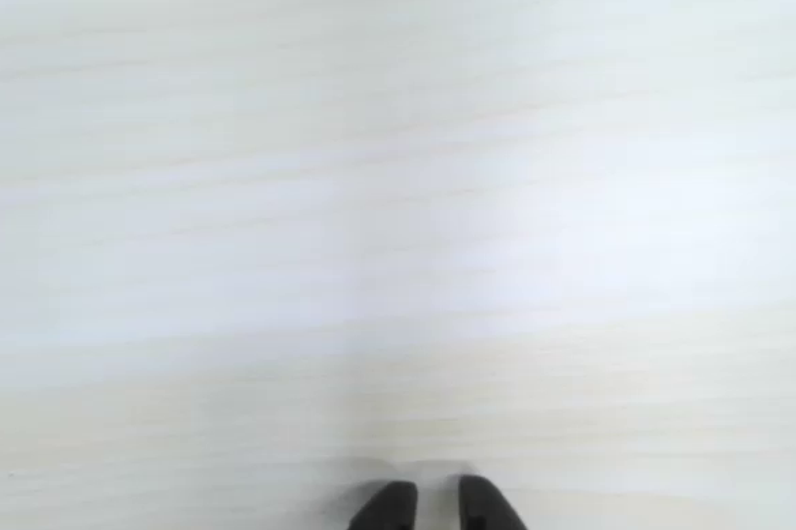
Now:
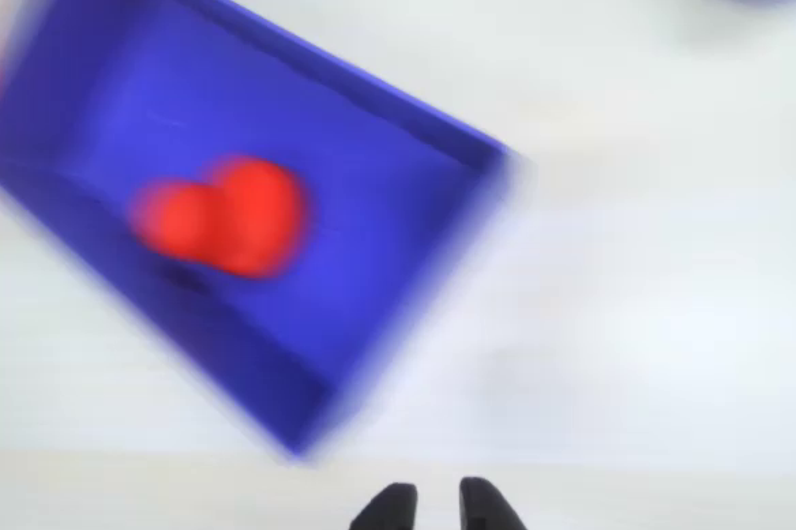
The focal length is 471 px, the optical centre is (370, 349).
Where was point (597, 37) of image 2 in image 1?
out of view
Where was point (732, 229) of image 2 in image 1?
out of view
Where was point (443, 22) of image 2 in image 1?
out of view
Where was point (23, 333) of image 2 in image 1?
out of view
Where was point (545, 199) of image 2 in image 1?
out of view
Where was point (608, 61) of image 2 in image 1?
out of view
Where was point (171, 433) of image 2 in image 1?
out of view
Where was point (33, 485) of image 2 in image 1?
out of view
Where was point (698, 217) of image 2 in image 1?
out of view
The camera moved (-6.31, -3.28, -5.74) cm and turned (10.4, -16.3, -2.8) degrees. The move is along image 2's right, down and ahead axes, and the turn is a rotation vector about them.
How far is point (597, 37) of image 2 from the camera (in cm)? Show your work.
Same point in image 1: out of view, so can't triangulate
Depth ≈ 22.3 cm
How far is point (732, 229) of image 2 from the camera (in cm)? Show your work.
Same point in image 1: out of view, so can't triangulate
Depth ≈ 19.3 cm
